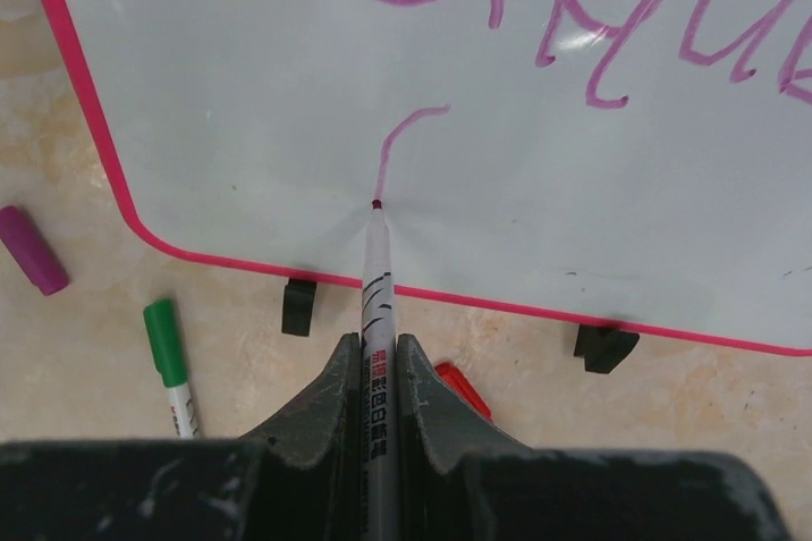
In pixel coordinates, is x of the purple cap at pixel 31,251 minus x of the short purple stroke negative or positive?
Negative.
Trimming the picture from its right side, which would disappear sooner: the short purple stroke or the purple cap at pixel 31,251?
The short purple stroke.
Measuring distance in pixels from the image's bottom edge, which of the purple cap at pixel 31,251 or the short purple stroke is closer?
The purple cap.
